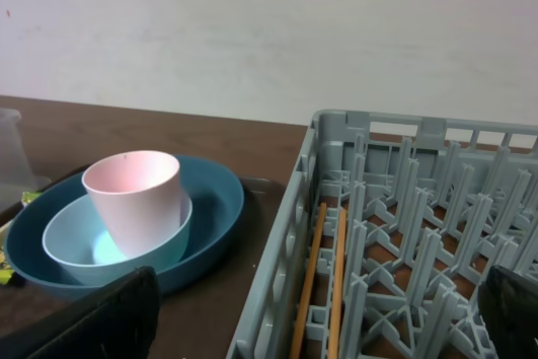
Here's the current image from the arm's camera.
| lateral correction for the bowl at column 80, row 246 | Left |
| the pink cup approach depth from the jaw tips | 20.6 cm |
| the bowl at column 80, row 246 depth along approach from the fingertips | 16.5 cm |
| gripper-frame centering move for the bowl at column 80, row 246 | 21.1 cm left / 10.8 cm down |
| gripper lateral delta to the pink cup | 17.4 cm left |
